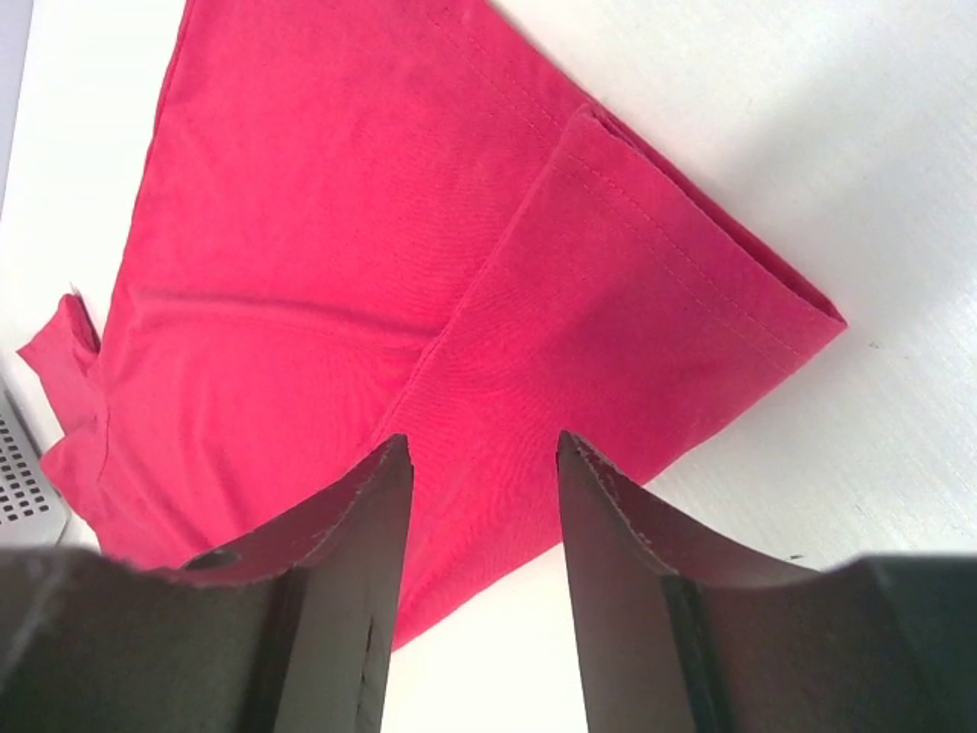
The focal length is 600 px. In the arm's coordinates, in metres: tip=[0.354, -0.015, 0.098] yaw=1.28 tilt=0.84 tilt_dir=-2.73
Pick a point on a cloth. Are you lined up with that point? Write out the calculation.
Cloth: pixel (399, 232)
Where the gripper would land if lowered straight down: (619, 374)
Error right in the picture ≈ -0.102 m
Error up in the picture ≈ 0.047 m
Picture right, in the arm's axes = (cos(yaw), sin(yaw)) = (cos(1.28), sin(1.28)) = (0.287, 0.958)
Picture up, in the arm's axes = (-sin(yaw), cos(yaw)) = (-0.958, 0.287)
Move = error right × picture right + error up × picture up = -0.102 × (0.287, 0.958) + 0.047 × (-0.958, 0.287) = (-0.074, -0.084) m
Goal = tip + move = (0.354, -0.015) + (-0.074, -0.084) = (0.280, -0.099) m
Distance to move = √((-0.074)² + (-0.084)²) = 0.112 m
Lined up (within 0.02 m)? 0.112 ≥ 0.02, so no
